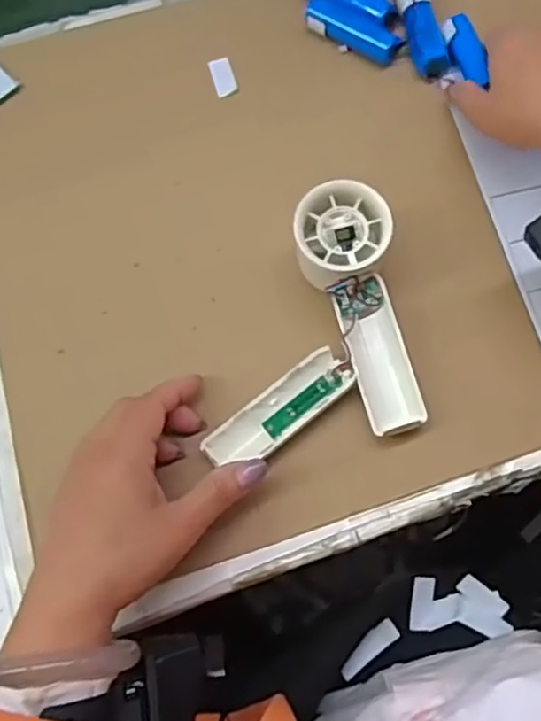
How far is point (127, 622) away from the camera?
1.298ft

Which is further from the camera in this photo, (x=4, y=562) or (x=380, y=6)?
(x=380, y=6)

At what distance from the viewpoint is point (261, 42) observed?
1.723 ft

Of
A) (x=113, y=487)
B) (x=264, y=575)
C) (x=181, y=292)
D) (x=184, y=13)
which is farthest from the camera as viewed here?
(x=184, y=13)

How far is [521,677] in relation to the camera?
0.824ft

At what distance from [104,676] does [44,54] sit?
43.4cm

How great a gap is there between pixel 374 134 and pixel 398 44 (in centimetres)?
6.9

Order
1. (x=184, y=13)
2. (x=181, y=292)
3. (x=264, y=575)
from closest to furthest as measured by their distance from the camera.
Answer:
(x=264, y=575) < (x=181, y=292) < (x=184, y=13)

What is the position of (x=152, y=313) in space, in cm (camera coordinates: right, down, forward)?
(-7.6, -3.1, 46.5)

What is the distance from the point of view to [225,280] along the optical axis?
0.465m

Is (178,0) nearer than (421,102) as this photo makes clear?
No

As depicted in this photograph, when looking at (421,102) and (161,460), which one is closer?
(161,460)

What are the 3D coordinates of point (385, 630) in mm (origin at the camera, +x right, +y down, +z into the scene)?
(81, 187, 485)

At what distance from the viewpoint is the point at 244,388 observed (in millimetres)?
441

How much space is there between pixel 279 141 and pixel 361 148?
6.0 centimetres

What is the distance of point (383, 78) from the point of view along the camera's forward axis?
50.7cm

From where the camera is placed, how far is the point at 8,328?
0.470m

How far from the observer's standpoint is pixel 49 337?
464mm

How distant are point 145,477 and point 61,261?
7.37 inches

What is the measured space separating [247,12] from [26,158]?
200 millimetres

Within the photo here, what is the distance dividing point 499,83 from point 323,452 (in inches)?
9.73

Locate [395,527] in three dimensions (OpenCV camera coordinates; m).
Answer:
(0.073, 0.097, 0.404)

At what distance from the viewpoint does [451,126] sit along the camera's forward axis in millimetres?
484
